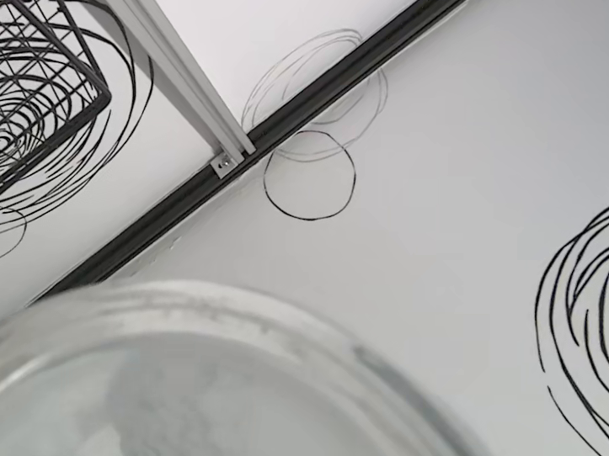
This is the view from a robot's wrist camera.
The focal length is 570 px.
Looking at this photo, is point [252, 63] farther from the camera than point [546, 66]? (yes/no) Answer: no
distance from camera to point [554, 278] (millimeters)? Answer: approximately 710 mm
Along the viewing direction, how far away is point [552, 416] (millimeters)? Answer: approximately 686 mm
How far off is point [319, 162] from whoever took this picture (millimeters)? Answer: approximately 772 mm
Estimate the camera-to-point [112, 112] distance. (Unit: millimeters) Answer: approximately 542 mm
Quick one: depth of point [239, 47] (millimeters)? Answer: approximately 592 mm
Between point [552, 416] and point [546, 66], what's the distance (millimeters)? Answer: approximately 374 mm
